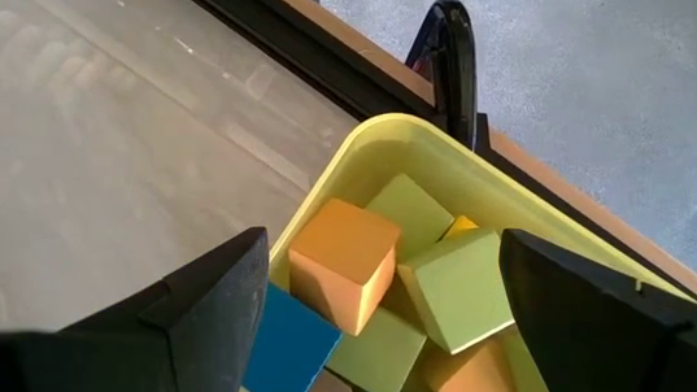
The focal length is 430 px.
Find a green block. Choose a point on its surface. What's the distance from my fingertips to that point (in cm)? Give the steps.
Where the fingertips would meet: pixel (380, 255), depth ≈ 10.9 cm
Green block: pixel (374, 356), depth ≈ 15.3 cm
Ahead = object depth − fingertip depth = 15.3 − 10.9 = 4.4 cm
Right of the fingertips ≈ 0.2 cm
Down from the fingertips ≈ 4.4 cm
Distance = √(ahead² + right² + down²) = √(4.4² + 0.2² + 4.4²) = 6.2 cm
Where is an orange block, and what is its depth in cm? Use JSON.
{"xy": [469, 378], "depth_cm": 15.1}
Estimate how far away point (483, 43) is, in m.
1.128
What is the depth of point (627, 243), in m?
0.188
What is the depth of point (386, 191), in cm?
16.7
